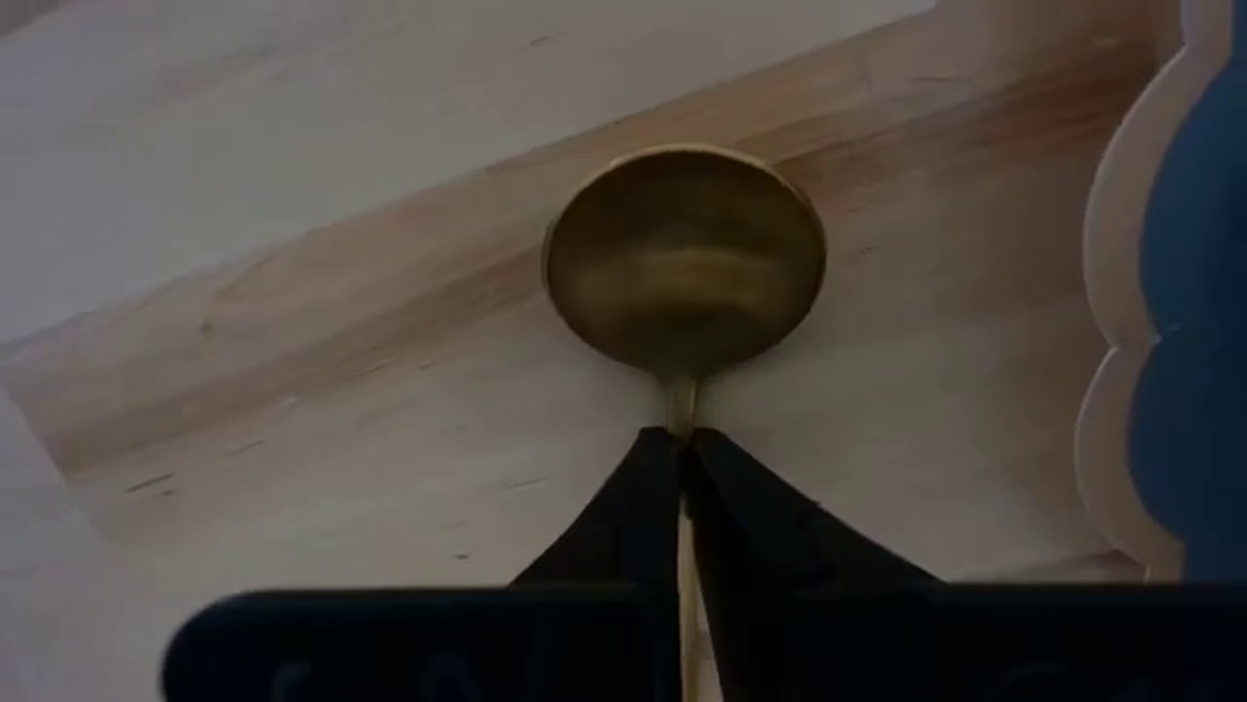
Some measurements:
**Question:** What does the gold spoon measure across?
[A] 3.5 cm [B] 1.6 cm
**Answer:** [A] 3.5 cm

